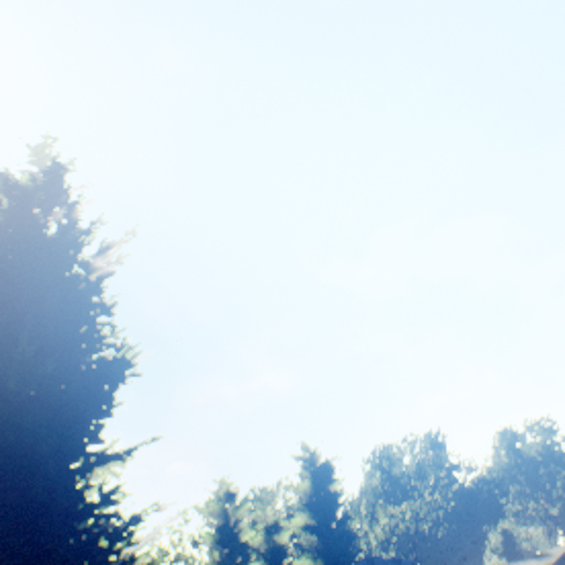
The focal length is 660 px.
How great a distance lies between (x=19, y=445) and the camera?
30.7 feet

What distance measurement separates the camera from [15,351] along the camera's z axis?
9395 mm

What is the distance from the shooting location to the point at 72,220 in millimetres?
11962

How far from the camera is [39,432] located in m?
10.2

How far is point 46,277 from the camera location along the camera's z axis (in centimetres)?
1044

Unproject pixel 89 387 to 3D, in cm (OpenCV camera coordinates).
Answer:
(-244, 129, 993)

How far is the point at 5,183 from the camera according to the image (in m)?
11.1

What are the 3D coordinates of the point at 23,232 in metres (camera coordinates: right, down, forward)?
(-3.76, -0.91, 10.99)

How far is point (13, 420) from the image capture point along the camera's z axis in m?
9.19

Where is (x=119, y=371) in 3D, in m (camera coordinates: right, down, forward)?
(-2.15, 1.14, 10.32)

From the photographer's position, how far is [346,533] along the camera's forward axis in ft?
168

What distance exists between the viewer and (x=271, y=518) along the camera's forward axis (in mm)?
72079
